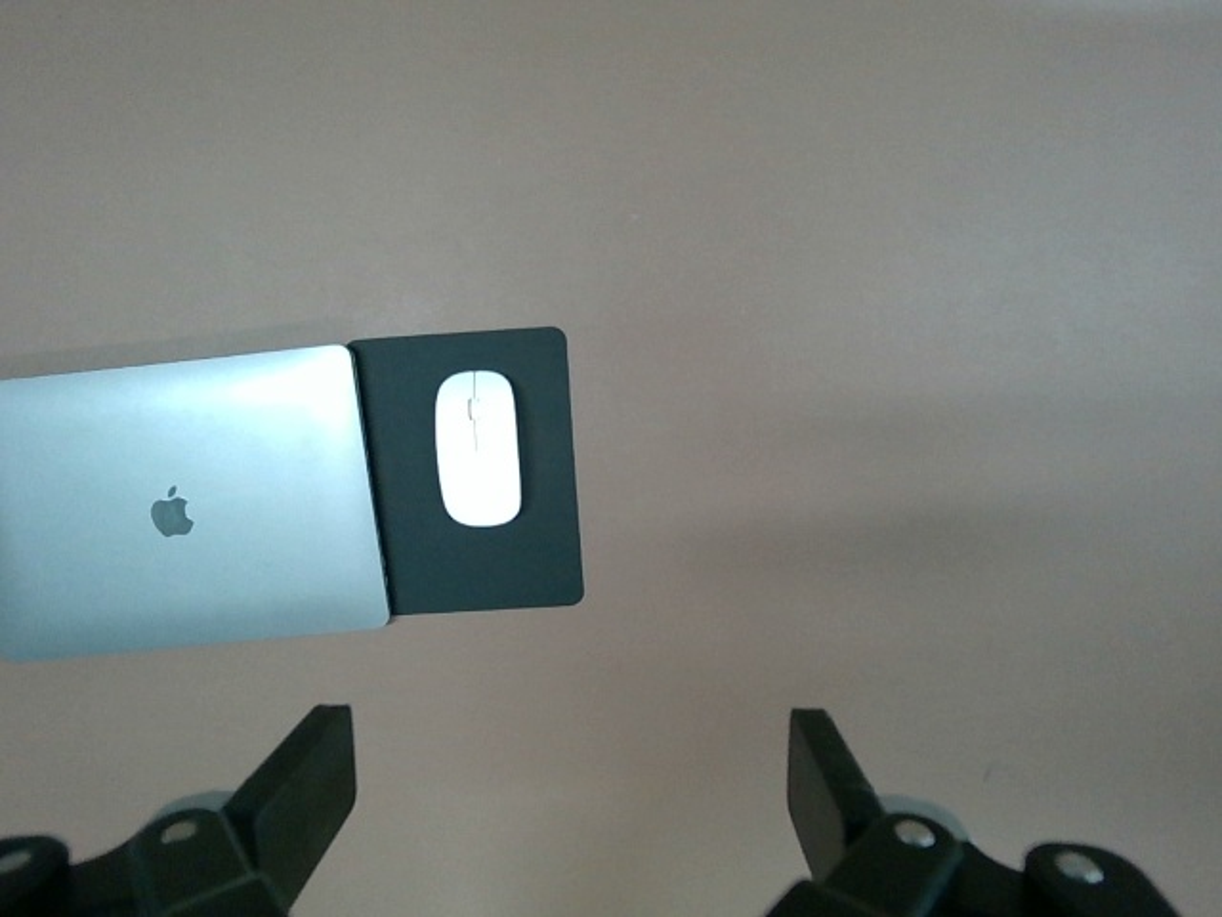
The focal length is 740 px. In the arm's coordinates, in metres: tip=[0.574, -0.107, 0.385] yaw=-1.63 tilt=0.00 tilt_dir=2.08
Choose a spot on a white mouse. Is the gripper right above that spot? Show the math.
White mouse: at (478, 411)
Spot straight below the gripper: (605, 503)
Gap right in the picture ≈ -0.089 m
Gap up in the picture ≈ 0.071 m
Picture right, in the arm's axes = (cos(yaw), sin(yaw)) = (cos(-1.63), sin(-1.63)) = (-0.059, -0.998)
Picture up, in the arm's axes = (-sin(yaw), cos(yaw)) = (0.998, -0.059)
Move = gap right · picture right + gap up · picture up = -0.089 · (-0.059, -0.998) + 0.071 · (0.998, -0.059) = (0.076, 0.085) m
Target = tip + move = (0.574, -0.107) + (0.076, 0.085) = (0.650, -0.022) m
Distance to move = √(0.076² + 0.085²) = 0.114 m
Lined up (within 0.02 m)? 0.114 ≥ 0.02, so no
